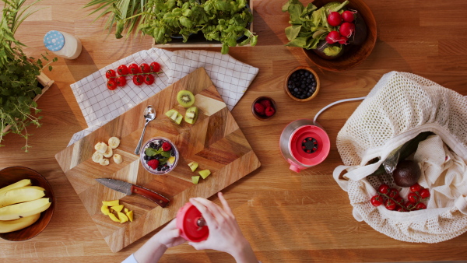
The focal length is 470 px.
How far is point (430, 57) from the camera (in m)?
1.25
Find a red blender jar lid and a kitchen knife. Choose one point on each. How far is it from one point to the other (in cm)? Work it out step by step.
Red blender jar lid: pixel (191, 223), depth ≈ 104.2 cm
Kitchen knife: pixel (134, 190), depth ≈ 122.5 cm
Gap across the image ≈ 17.5 cm
Depth gap = 122.5 - 104.2 = 18.3 cm
Distance = sqrt(gap across the image^2 + depth gap^2) = sqrt(17.5^2 + 18.3^2) = 25.3 cm
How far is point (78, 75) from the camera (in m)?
1.26
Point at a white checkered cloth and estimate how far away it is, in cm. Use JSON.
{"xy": [171, 70], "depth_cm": 124.9}
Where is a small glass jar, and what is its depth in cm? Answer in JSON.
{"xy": [62, 44], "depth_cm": 120.3}
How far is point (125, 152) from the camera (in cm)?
124.7
